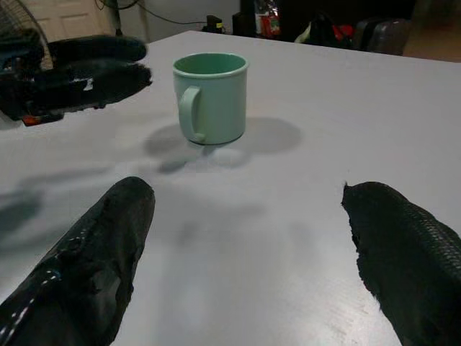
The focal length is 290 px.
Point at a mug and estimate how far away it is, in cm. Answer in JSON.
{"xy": [211, 97], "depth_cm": 30.7}
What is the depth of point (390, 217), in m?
0.078
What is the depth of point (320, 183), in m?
0.275
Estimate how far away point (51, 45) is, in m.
0.210
